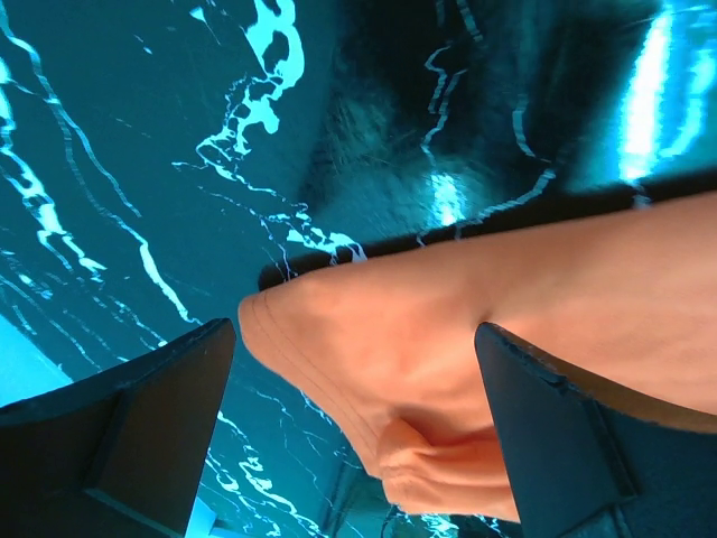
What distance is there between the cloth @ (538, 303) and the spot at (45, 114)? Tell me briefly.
Estimated: 7.4 in.
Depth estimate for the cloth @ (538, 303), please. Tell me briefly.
Around 5.9 in.
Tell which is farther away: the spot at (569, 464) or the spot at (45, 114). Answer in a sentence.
The farther one is the spot at (45, 114).
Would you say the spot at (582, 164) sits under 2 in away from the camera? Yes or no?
no
